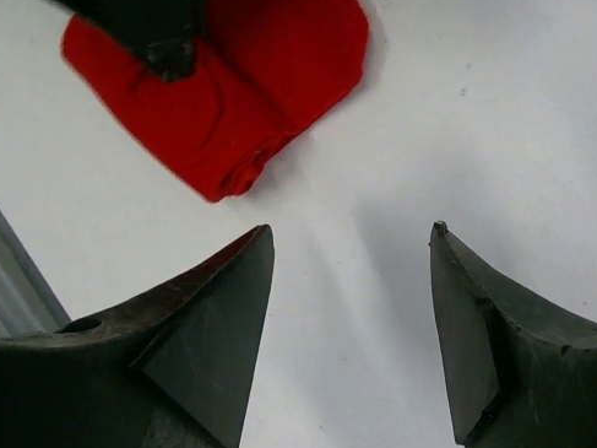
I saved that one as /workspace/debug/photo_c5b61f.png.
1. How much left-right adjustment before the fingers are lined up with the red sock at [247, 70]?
Left by 4.1 cm
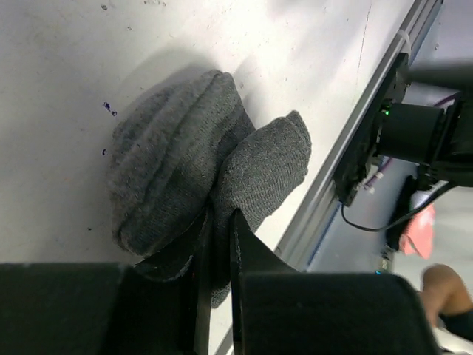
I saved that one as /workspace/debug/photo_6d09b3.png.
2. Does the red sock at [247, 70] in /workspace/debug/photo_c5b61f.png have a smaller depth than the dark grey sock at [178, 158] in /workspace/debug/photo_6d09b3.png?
No
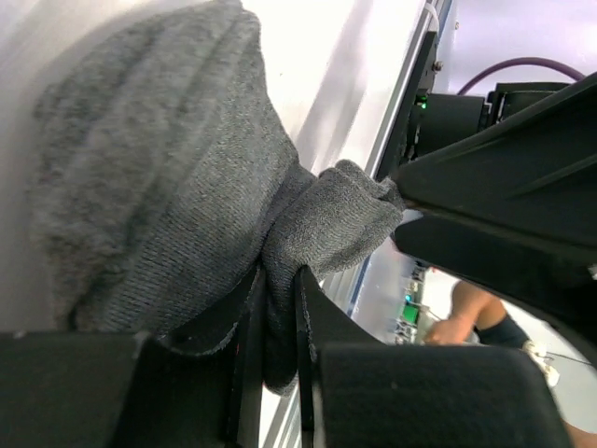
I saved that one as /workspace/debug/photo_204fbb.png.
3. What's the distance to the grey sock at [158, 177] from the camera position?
8.1 cm
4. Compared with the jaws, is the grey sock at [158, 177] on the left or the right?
Left
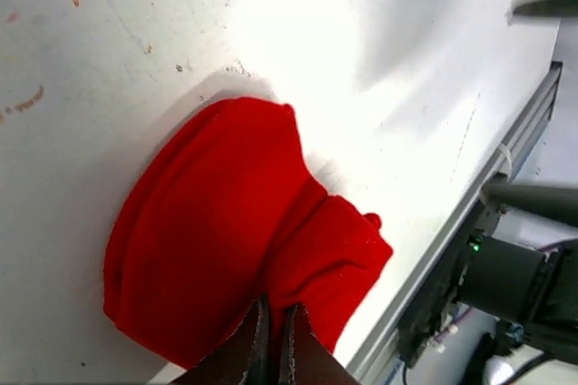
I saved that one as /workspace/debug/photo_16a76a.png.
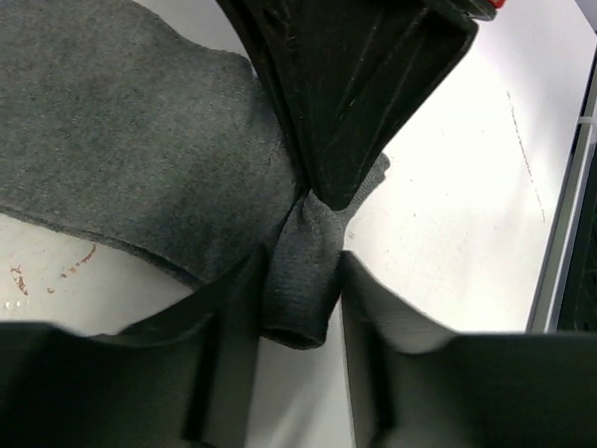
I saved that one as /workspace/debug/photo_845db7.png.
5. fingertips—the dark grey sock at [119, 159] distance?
7.4 cm
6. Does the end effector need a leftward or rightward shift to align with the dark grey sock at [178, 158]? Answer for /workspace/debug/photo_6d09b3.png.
Left
